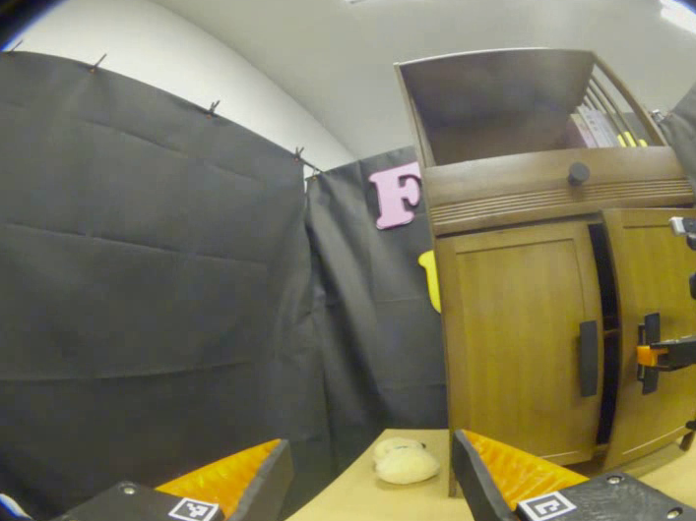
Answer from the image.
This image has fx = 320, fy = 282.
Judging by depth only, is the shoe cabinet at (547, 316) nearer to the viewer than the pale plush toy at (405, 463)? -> Yes
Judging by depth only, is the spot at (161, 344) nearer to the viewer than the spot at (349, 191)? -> Yes
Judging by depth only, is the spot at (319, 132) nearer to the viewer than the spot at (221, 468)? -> No
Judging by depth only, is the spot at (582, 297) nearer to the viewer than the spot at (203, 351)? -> Yes
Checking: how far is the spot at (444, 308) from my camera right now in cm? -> 63.5
